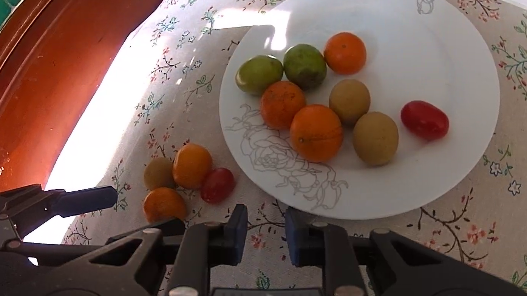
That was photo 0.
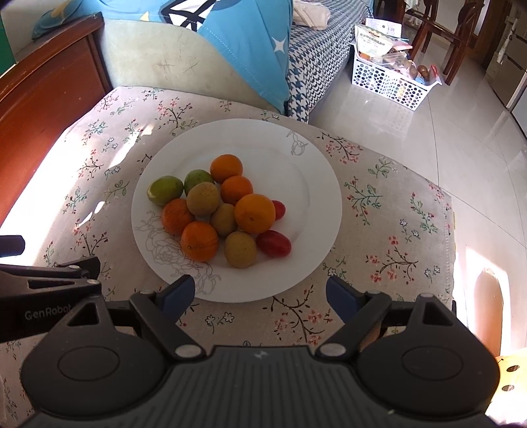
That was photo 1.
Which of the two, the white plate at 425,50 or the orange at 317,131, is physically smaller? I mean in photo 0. the orange
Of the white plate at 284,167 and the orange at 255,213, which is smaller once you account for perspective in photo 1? the orange
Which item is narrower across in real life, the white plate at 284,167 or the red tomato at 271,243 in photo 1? the red tomato
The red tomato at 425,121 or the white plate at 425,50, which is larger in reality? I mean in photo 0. the white plate
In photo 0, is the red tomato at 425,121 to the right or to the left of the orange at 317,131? right
